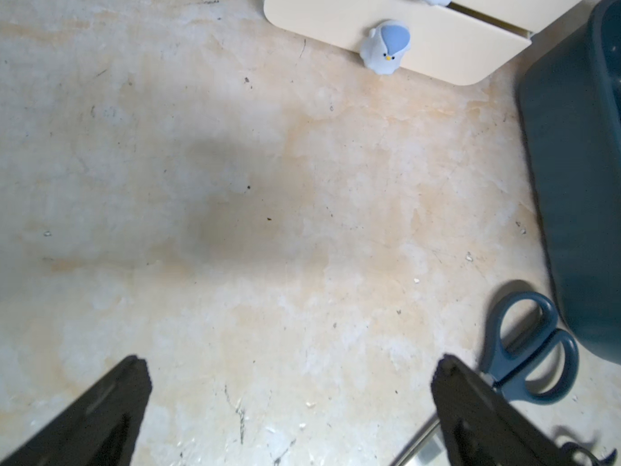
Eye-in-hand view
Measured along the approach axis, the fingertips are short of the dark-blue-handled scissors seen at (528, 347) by 7.4 cm.
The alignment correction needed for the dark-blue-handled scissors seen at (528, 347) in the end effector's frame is 15.2 cm to the right and 8.4 cm down.
